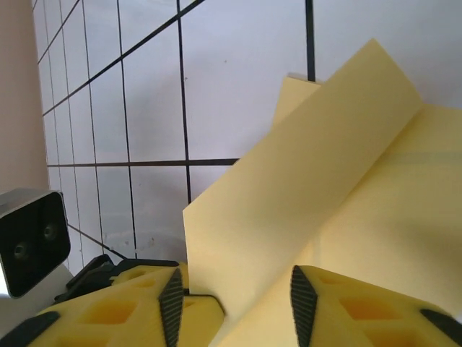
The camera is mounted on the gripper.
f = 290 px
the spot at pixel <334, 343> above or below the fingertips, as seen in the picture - below
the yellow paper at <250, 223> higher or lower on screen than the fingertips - higher
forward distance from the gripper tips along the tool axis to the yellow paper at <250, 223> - 1.1 inches
